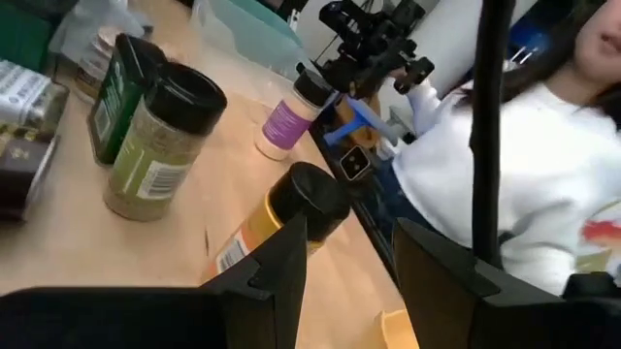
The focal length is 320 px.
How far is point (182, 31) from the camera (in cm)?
48.1
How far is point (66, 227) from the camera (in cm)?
18.7
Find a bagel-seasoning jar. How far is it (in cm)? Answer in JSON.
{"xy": [181, 106], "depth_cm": 18.7}
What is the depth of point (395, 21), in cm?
83.0
